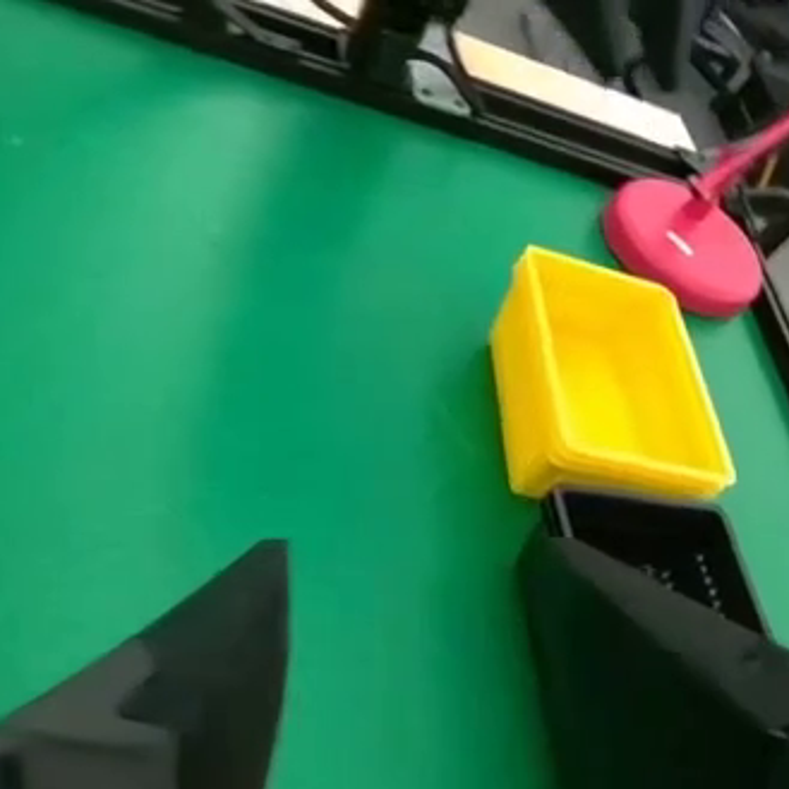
For a narrow frame that holds only half the photo, right or left, which half should go in so the yellow basket located at (610, 423) is excluded?
[a] left [b] right
Answer:
a
Which side of the image has the yellow basket located at (610, 423) in it, left or right?
[a] right [b] left
Answer:
a
